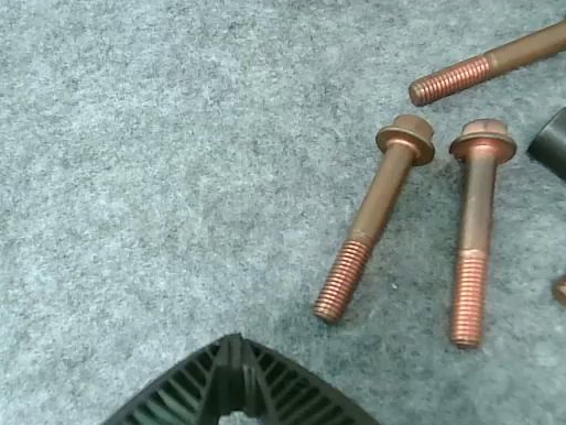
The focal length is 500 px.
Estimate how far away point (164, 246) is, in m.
0.18
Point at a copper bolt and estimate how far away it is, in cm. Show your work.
Pixel: (404, 143)
Endpoints: (319, 293), (420, 119)
Size in the image = √((420 - 319)² + (293 - 119)²) = 201 px
Real size ≈ 6.8 cm
Distance = focal length · real size / size in the image = 500 · 6.8 / 201 = 16.9 cm
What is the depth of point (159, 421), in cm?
9.7
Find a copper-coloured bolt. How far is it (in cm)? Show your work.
Pixel: (483, 145)
Endpoints: (483, 119), (483, 303)
Size in the image = 303 - 119 = 184 px
Real size ≈ 6.1 cm
Distance = focal length · real size / size in the image = 500 · 6.1 / 184 = 16.6 cm
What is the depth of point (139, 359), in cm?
16.4
